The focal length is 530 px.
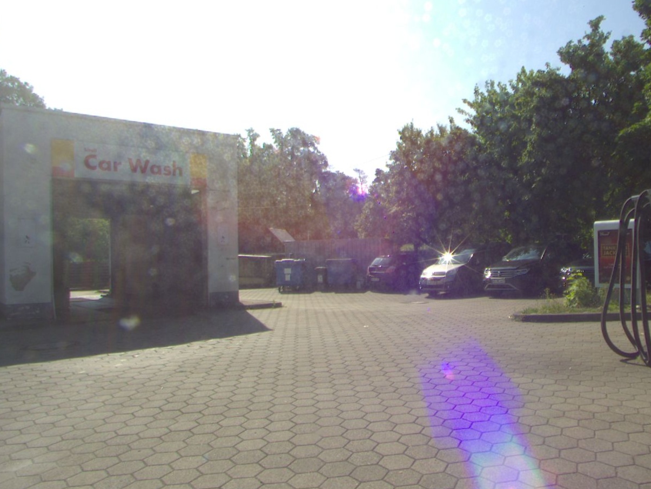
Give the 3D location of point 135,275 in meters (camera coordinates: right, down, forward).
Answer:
(-7.59, 1.19, 22.71)

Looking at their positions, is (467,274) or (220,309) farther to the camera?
(467,274)

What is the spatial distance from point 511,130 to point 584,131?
4.01 metres

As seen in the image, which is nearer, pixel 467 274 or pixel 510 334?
pixel 510 334

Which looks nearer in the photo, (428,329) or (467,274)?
(428,329)

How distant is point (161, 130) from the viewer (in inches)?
552

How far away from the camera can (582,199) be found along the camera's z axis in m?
19.1

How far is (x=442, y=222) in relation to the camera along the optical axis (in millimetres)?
22597

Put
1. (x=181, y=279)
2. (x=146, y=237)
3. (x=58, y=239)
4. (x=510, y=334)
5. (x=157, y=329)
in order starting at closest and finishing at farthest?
(x=510, y=334)
(x=157, y=329)
(x=58, y=239)
(x=181, y=279)
(x=146, y=237)

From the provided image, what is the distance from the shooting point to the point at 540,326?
9.05m

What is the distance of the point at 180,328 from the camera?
1081 centimetres

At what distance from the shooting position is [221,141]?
1488cm

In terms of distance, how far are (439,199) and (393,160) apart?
111 inches

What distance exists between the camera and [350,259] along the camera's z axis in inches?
890

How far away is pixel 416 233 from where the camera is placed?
77.0 ft

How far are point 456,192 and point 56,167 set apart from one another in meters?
17.3

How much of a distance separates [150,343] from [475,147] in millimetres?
17927

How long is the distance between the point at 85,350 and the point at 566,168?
1444 centimetres

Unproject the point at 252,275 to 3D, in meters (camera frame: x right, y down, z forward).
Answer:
(-3.71, 1.55, 28.24)

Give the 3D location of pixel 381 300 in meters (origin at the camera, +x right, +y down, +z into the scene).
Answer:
(1.99, 1.87, 18.34)

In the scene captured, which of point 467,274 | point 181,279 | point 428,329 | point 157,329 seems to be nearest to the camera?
point 428,329

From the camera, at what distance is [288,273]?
23310 mm

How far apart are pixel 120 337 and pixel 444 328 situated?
5.65 m
